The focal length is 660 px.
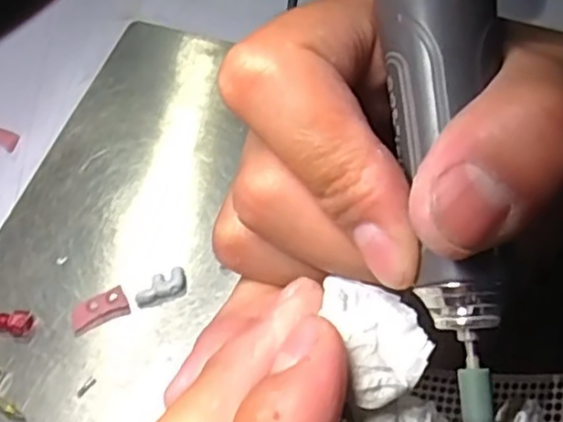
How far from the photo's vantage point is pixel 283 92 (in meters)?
0.126

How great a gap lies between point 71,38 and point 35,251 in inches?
5.28

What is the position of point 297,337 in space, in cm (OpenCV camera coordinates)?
(0.3, 2.3, 12.4)

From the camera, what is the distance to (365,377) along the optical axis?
127 mm

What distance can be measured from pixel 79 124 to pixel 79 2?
97mm

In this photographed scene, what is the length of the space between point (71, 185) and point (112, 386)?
100 mm

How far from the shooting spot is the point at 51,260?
0.303 m

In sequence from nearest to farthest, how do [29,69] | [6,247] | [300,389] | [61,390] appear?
[300,389] < [61,390] < [6,247] < [29,69]

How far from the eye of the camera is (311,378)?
11.5 centimetres

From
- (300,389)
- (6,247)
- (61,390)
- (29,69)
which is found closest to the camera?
(300,389)

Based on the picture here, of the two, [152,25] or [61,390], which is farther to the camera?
[152,25]

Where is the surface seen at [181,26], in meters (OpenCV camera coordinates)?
(-0.058, -0.108, 0.375)

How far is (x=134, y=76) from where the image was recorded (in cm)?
35.1

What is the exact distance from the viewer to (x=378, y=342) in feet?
0.441

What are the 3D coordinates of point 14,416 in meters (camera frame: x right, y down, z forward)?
(-0.105, 0.080, 0.273)

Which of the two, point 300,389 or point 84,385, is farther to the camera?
point 84,385

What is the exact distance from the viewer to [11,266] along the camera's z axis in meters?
0.303

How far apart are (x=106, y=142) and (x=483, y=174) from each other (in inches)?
9.87

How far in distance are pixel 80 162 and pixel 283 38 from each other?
8.80 inches

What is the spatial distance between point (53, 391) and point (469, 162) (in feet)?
0.722

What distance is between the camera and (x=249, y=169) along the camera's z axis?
0.464 ft

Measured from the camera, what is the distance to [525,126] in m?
0.111

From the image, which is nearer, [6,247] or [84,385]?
[84,385]
